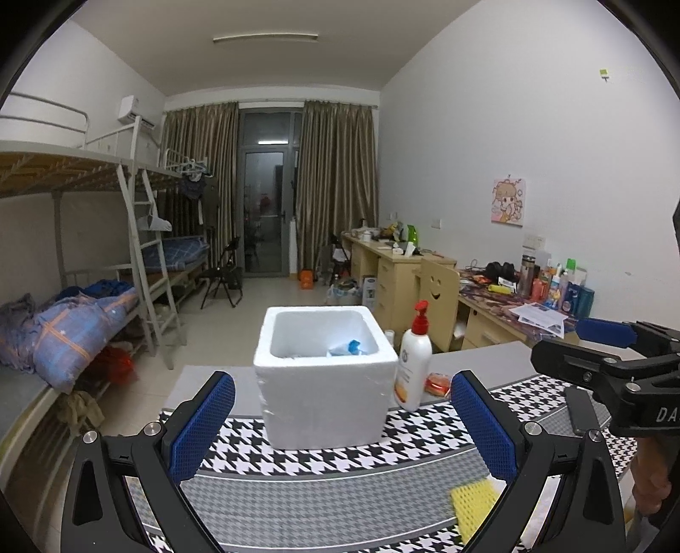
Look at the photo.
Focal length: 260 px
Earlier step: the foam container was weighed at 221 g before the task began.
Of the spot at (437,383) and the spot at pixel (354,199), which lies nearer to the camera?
the spot at (437,383)
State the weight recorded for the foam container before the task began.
The foam container was recorded at 221 g.
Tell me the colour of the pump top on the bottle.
The pump top on the bottle is red.
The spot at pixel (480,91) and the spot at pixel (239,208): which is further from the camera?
the spot at pixel (239,208)
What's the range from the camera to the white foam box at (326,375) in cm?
29.2 cm
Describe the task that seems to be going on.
A gripper seems to be handling items on a table, perhaps putting them into or taking them out of an open foam container.
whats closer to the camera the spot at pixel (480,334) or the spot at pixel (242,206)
the spot at pixel (480,334)
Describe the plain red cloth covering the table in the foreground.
The table covering isn't plain red; it is grey with black-and-white houndstooth bands.
